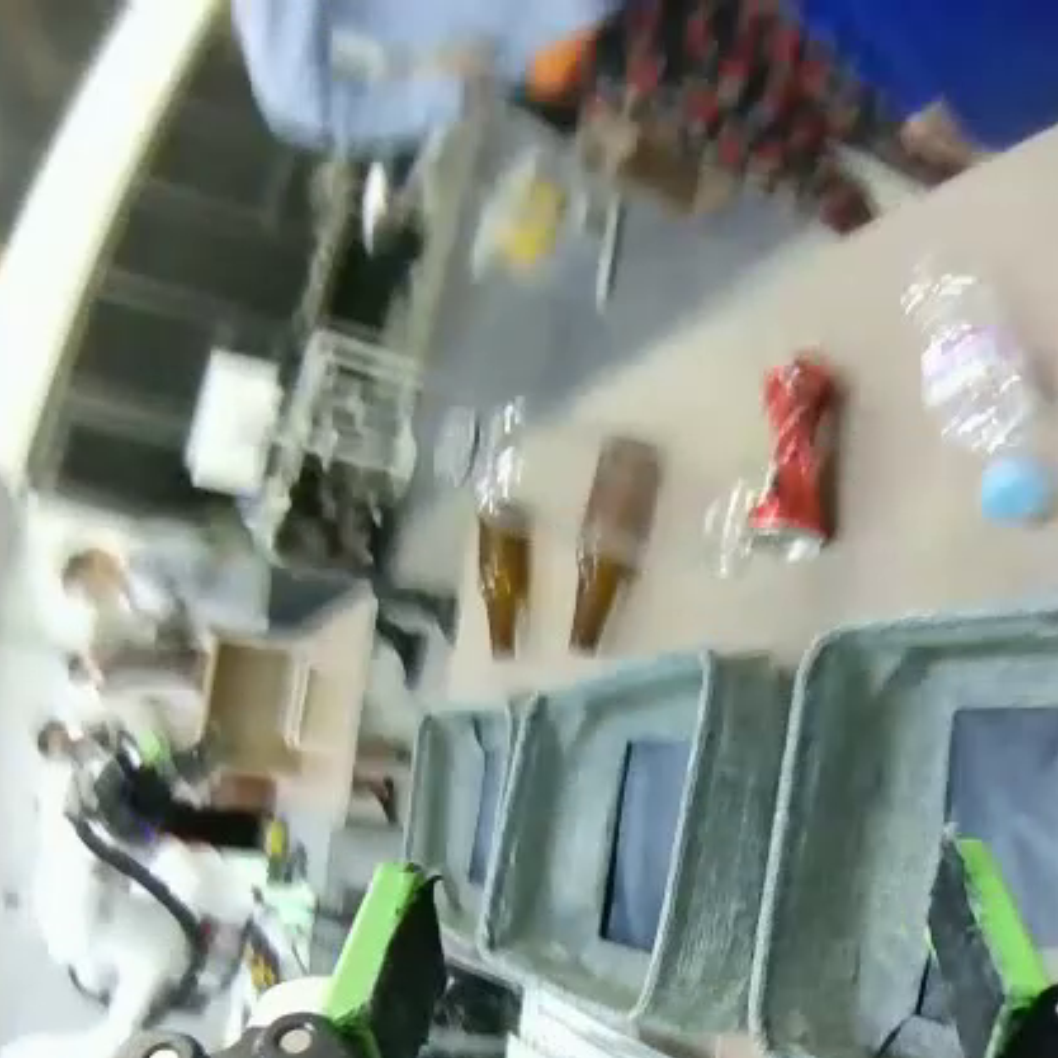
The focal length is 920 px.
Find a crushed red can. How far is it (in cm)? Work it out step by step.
Location: (795, 513)
Endpoints: (786, 559), (813, 356)
Size in pixels = √((813 − 786)² + (559 − 356)²) = 205 px
Real size ≈ 13.9 cm
Distance from the camera = focal length × real size / size in pixels = 920 × 13.9 / 205 = 62.4 cm
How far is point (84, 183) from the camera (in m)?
3.66
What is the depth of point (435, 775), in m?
1.02
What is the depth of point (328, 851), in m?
2.26
